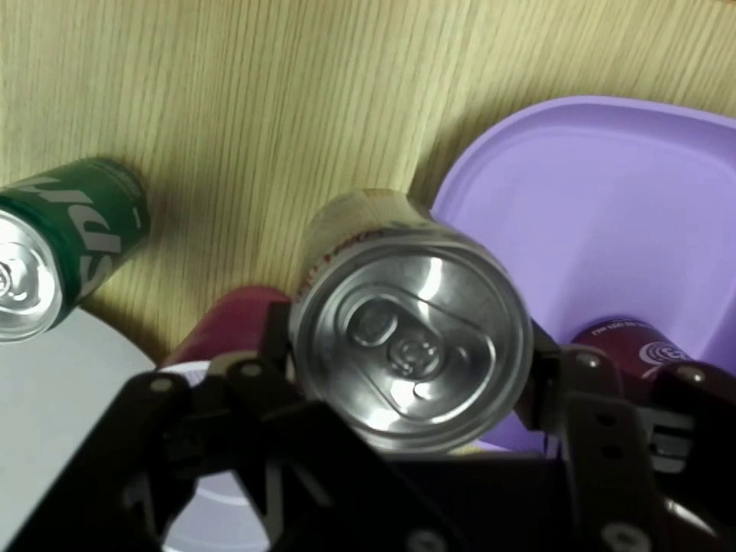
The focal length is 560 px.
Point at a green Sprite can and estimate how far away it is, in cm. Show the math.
Position in the image: (47, 243)
Edges: (14, 183), (62, 320)
Size in pixels = √((62 - 14)² + (320 - 183)²) = 145 px
True size ≈ 5.6 cm
Depth = focal length · true size / size in pixels = 560 · 5.6 / 145 = 21.6 cm
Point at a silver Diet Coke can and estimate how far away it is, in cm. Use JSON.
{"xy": [403, 338], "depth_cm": 13.0}
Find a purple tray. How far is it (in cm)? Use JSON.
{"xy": [618, 207], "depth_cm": 28.4}
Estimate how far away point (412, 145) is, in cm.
28.2
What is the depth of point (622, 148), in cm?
27.5
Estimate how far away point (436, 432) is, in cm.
13.2
